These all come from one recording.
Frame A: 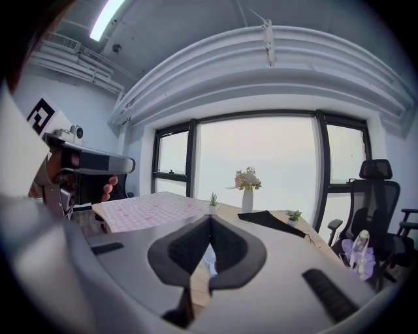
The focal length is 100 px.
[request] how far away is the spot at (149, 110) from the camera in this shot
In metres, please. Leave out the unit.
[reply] 1.47
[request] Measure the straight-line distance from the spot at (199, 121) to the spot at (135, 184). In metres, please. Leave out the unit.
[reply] 1.64
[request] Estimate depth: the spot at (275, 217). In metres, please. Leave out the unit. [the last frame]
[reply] 0.55
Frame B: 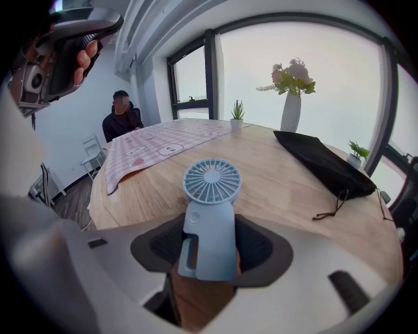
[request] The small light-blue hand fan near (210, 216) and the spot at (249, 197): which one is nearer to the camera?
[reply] small light-blue hand fan near (210, 216)
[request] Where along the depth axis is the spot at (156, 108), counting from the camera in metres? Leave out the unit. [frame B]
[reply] 1.42
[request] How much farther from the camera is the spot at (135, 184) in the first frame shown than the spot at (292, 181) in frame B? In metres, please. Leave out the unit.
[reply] 1.44
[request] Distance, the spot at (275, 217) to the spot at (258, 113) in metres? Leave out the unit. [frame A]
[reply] 1.10
